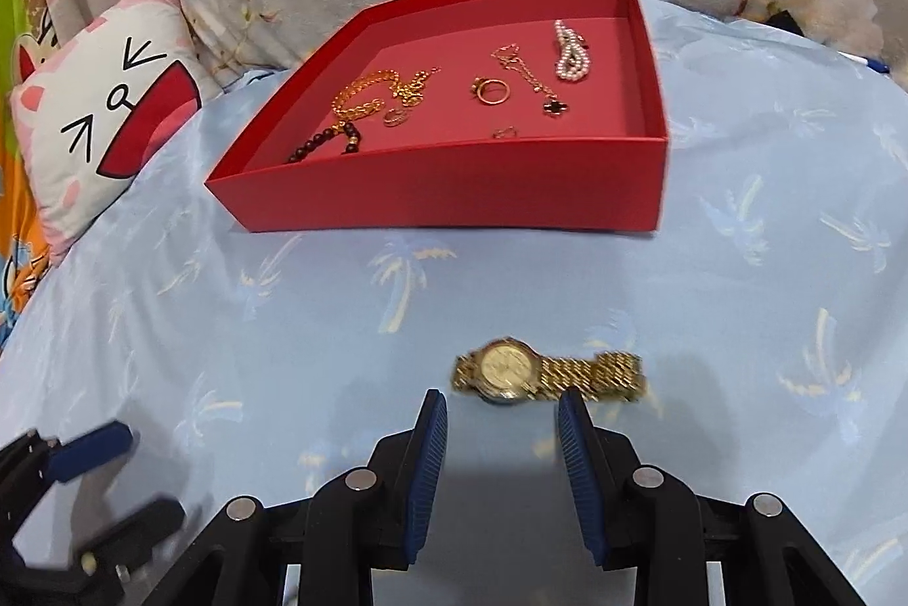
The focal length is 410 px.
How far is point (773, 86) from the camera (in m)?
0.202
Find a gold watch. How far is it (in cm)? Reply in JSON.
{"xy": [504, 371], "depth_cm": 13.4}
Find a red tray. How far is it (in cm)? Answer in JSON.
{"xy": [588, 167], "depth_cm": 13.7}
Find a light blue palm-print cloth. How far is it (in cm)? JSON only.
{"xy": [818, 309], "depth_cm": 13.2}
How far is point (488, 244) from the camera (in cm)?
17.8
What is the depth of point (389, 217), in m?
0.186
